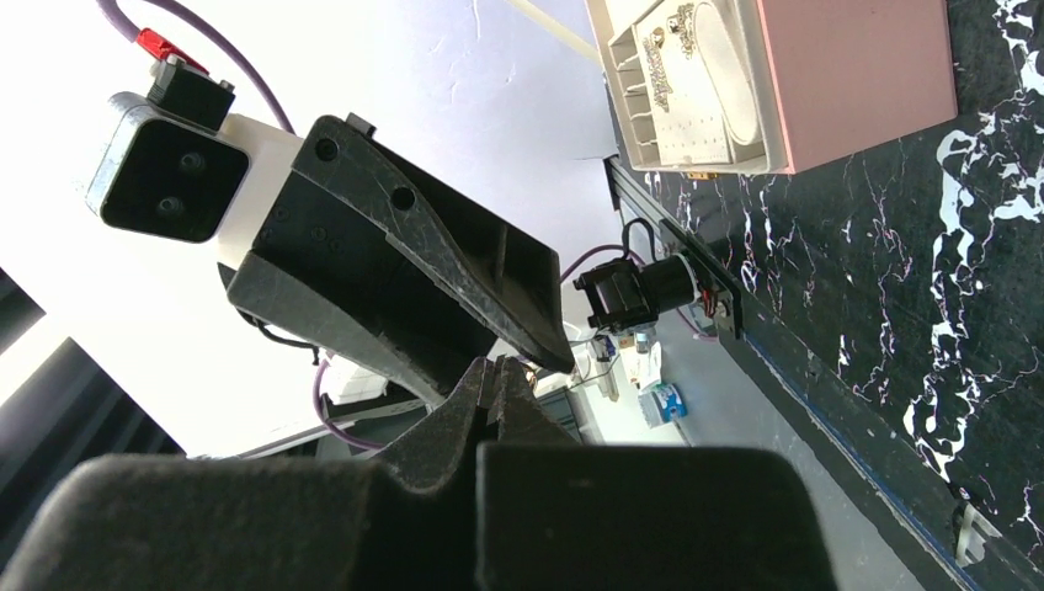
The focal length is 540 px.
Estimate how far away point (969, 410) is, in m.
0.288
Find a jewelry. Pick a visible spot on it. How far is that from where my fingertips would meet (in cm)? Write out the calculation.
Where the fingertips would meet: pixel (494, 364), depth ≈ 14.9 cm
Jewelry: pixel (654, 42), depth ≈ 33.4 cm
Forward = object depth − fingertip depth = 33.4 − 14.9 = 18.5 cm
Right of the fingertips ≈ 9.1 cm
Down from the fingertips ≈ -18.0 cm
Straight-line distance = √(forward² + right² + down²) = √(18.5² + 9.1² + (-18.0)²) = 27.4 cm
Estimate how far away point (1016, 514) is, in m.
0.282
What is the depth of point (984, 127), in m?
0.224
